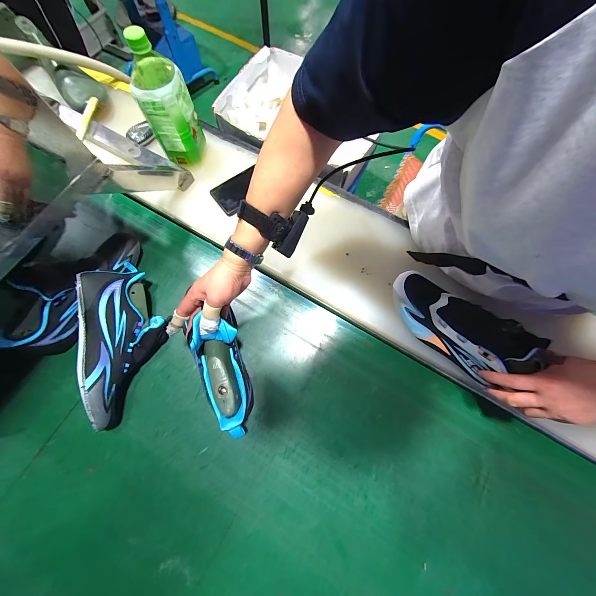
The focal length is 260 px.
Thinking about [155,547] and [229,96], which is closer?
[155,547]

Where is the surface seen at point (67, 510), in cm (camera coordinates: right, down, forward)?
(-39.1, 35.9, 44.1)

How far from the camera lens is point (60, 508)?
443 mm

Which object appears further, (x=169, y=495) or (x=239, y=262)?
(x=169, y=495)

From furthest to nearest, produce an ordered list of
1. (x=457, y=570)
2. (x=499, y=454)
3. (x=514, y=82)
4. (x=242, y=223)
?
(x=499, y=454) > (x=457, y=570) > (x=242, y=223) > (x=514, y=82)

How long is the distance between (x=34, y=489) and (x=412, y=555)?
65.2 cm

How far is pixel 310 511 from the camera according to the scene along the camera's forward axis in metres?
0.434

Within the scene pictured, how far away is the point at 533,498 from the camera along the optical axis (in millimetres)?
457

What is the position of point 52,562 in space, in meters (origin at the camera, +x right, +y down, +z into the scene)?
(-0.397, 0.428, 0.422)

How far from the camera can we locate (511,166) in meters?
0.186

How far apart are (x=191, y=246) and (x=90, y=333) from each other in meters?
0.250

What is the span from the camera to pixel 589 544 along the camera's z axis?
44.9 cm

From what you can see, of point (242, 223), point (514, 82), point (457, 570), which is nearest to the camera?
point (514, 82)

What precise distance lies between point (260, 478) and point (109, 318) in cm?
37.9

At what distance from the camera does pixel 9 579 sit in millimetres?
416

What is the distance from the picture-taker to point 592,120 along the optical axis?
0.141m

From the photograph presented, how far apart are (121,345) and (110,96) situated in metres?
0.676

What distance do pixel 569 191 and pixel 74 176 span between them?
1.782ft

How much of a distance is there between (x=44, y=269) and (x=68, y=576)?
500 millimetres

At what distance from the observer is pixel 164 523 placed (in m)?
0.428

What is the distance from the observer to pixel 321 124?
27.4 cm

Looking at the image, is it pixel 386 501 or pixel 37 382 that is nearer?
pixel 386 501

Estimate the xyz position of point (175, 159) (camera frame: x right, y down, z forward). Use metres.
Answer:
(-0.271, -0.304, 0.573)
